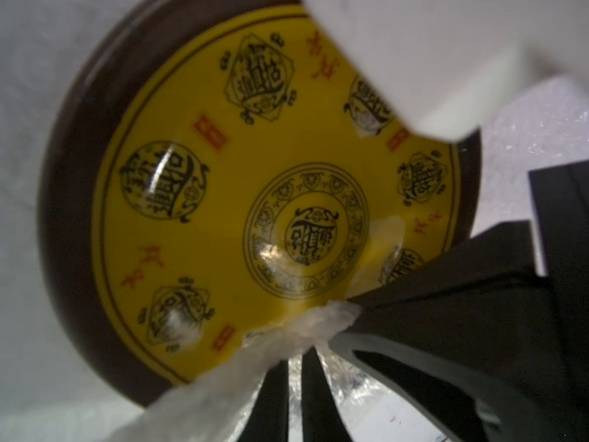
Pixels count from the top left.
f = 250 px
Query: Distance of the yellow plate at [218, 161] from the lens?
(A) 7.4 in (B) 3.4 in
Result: B
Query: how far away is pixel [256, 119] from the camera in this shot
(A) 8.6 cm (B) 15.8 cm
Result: A
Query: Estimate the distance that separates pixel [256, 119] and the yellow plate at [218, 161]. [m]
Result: 0.019 m.
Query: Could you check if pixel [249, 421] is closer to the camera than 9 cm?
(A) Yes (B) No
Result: A
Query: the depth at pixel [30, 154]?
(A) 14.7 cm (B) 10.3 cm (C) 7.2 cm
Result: C
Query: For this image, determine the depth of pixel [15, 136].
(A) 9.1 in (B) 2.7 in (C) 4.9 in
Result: B
